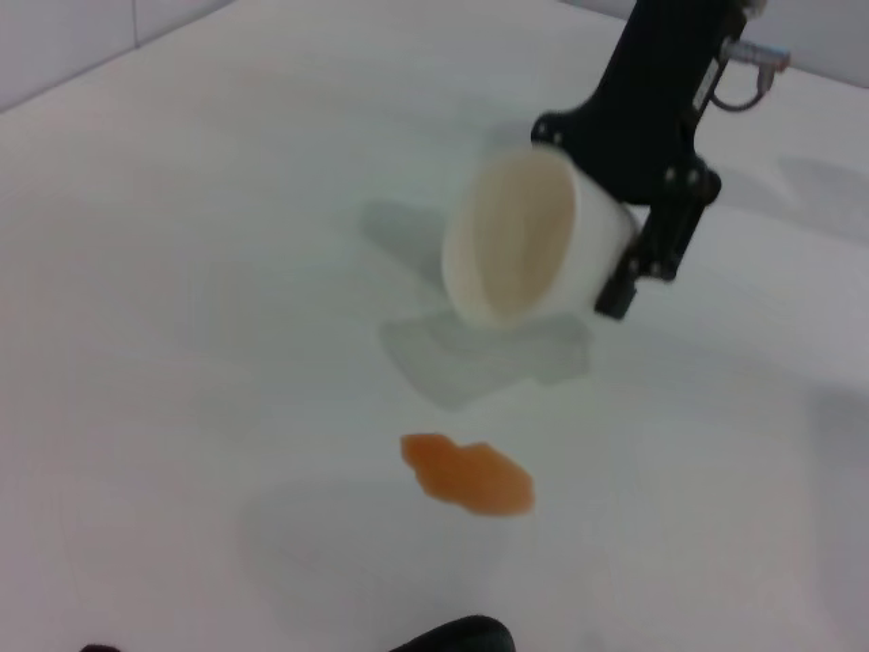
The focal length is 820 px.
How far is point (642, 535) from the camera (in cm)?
34.5
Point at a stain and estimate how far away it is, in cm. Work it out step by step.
Pixel: (469, 476)
Edge pixels: (404, 462), (534, 490)
Apparent size = √((534 - 404)² + (490 - 462)²) = 133 px
Actual size ≈ 5.7 cm
Distance = focal length × actual size / apparent size = 820 × 5.7 / 133 = 35.1 cm
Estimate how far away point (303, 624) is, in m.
0.29
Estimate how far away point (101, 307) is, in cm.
39.2
